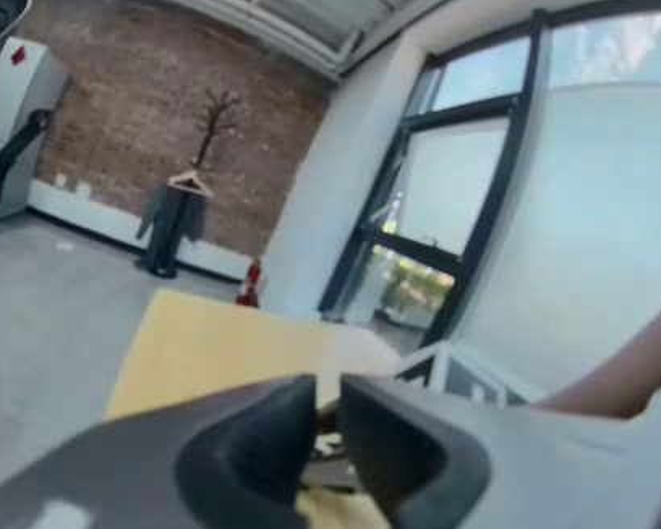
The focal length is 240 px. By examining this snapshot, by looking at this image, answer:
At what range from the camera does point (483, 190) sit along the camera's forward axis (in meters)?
1.112

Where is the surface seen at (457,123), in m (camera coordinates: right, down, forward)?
(0.802, -0.875, 1.300)

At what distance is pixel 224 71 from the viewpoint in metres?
1.986

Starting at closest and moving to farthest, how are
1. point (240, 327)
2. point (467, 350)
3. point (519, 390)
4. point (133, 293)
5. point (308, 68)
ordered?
point (240, 327), point (519, 390), point (467, 350), point (133, 293), point (308, 68)

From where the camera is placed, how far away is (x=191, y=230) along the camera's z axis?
2344 millimetres

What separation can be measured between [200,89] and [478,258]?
279.0 centimetres

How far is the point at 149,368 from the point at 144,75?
290.5cm

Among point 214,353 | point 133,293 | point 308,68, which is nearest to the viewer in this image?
point 214,353

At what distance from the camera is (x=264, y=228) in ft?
8.845

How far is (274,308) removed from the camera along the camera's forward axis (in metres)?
1.972

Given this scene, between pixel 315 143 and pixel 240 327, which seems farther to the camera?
pixel 315 143

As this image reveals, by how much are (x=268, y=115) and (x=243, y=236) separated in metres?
1.365

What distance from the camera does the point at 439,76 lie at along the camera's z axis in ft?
5.078

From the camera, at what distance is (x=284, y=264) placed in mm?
2073

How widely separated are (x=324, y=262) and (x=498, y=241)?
1170 mm

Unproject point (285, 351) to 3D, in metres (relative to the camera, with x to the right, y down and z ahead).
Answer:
(-0.093, 0.184, 0.494)

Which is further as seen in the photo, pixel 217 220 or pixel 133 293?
pixel 217 220

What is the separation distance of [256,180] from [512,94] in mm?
2344

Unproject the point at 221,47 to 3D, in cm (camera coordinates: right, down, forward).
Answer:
(-113.3, -225.9, 188.1)

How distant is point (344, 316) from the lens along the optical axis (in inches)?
76.98

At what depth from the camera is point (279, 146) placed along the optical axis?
247.7 cm

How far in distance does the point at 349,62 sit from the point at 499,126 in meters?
1.873

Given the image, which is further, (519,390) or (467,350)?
(467,350)
